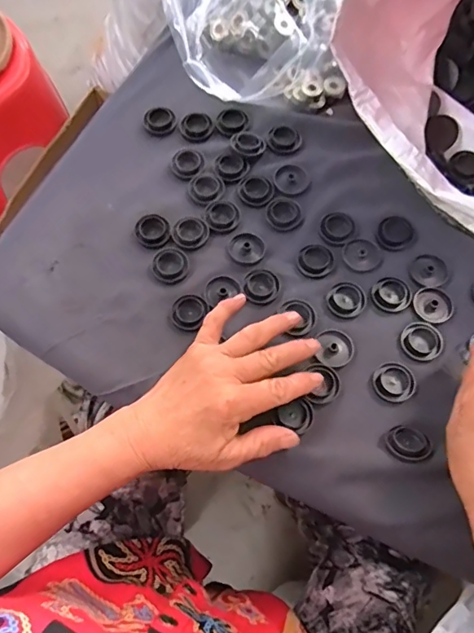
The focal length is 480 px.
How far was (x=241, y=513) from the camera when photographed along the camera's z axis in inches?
31.42

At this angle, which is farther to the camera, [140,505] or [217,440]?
[140,505]

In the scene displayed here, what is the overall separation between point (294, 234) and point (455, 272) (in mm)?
148

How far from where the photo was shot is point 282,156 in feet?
1.633

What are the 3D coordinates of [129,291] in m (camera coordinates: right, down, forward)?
(-0.096, -0.021, 0.430)

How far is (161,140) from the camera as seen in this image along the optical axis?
1.658 feet

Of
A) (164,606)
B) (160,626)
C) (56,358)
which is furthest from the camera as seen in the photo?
(56,358)

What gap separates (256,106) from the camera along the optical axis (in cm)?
51.8

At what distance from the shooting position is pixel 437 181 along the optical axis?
432 millimetres

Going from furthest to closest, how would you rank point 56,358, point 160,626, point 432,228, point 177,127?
1. point 177,127
2. point 432,228
3. point 56,358
4. point 160,626

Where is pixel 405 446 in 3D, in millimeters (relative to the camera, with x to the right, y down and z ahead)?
(129, 101, 363)

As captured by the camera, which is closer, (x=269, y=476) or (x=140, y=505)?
(x=269, y=476)

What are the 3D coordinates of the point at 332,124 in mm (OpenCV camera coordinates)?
(96, -192, 520)

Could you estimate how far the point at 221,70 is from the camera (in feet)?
1.818

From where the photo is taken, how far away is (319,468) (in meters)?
0.358

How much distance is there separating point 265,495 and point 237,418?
0.541 metres

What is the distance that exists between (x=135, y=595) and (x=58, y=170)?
15.74 inches

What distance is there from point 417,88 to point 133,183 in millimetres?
278

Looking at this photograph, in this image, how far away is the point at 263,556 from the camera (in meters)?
0.763

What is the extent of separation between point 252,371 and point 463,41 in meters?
0.411

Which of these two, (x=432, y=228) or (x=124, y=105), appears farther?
(x=124, y=105)

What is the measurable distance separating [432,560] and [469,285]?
236 mm

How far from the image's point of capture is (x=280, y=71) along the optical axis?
50.8cm
